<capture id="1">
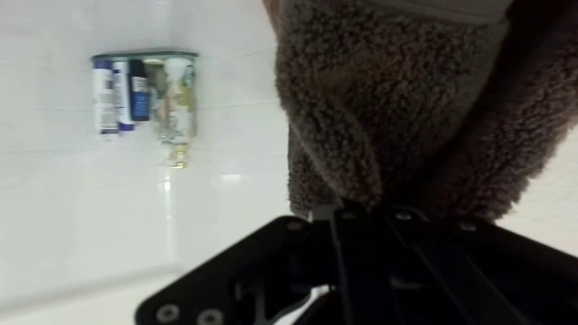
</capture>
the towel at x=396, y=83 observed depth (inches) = 5.9
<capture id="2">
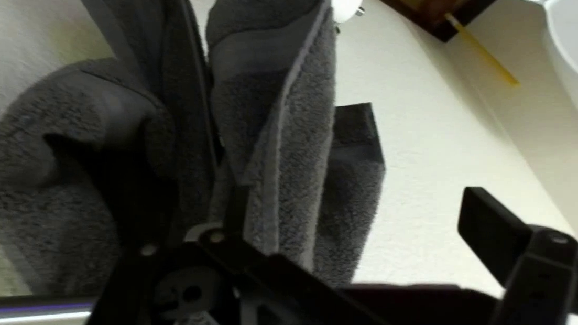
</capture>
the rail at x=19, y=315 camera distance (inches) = 7.3
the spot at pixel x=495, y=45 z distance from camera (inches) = 52.2
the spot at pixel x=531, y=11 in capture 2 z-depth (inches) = 48.3
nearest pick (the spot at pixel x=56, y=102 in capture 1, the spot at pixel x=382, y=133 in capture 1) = spot at pixel x=382, y=133 in capture 1
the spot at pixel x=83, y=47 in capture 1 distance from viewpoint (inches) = 42.4
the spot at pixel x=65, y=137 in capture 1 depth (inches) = 41.8
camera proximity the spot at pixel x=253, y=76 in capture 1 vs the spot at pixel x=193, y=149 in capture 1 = spot at pixel x=253, y=76 in capture 1
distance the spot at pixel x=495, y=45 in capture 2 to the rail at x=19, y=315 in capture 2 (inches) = 58.9
